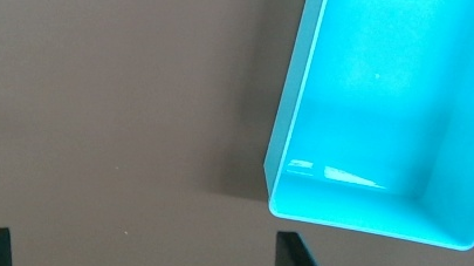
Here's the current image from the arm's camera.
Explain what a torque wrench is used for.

It tightens a bolt or nut to a specific torque.

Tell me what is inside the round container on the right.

It's rectangular, not round, and looks empty.

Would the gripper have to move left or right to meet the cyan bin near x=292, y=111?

right

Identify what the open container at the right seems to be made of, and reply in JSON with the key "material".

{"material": "plastic"}

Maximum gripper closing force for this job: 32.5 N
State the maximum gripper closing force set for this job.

32.5 N

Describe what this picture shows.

An empty bright blue rectangular container sits on a plain brownish-grey surface, with dark gripper tips visible at the bottom edge.

